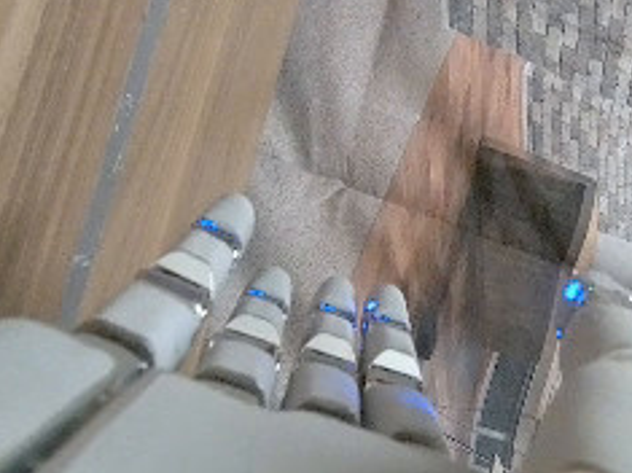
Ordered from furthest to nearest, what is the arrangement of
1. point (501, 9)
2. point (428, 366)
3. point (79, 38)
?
1. point (501, 9)
2. point (428, 366)
3. point (79, 38)

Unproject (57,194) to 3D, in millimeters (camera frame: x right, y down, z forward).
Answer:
(-88, -13, 235)

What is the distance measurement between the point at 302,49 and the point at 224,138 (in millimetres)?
175

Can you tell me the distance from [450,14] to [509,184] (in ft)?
0.52

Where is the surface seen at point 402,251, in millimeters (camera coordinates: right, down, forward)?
(80, 13, 533)

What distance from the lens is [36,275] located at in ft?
0.77

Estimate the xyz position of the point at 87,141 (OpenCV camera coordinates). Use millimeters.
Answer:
(-81, -32, 245)

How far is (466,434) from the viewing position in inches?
20.01

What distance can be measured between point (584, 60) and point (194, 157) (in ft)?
1.30

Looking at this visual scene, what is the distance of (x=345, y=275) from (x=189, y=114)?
0.23m

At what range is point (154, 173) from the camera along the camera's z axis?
1.046ft

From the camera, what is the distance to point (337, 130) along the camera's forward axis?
1.800 feet

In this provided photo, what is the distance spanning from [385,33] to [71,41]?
386 millimetres

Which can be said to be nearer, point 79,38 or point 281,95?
point 79,38

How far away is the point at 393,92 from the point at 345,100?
45mm

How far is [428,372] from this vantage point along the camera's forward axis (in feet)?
1.70

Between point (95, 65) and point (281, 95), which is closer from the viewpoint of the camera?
point (95, 65)

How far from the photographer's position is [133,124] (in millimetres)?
280

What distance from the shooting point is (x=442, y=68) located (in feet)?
1.81

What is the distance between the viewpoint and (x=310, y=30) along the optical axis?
560mm

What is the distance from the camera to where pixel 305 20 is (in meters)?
0.56

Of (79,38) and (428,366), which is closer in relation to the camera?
(79,38)

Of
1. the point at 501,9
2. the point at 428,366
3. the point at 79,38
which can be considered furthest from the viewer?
the point at 501,9
